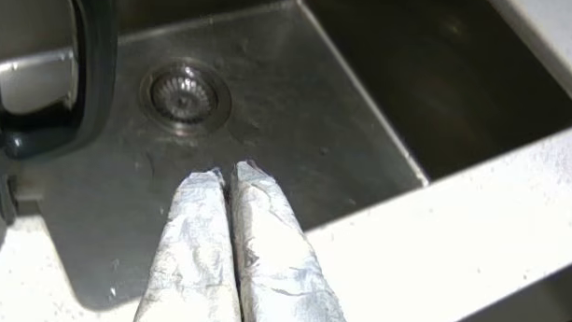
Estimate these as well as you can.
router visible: 0
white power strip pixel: No white power strip in view
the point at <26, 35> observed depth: 65.4 cm
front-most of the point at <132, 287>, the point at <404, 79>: The point at <132, 287>
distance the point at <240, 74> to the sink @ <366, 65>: 16.2 cm
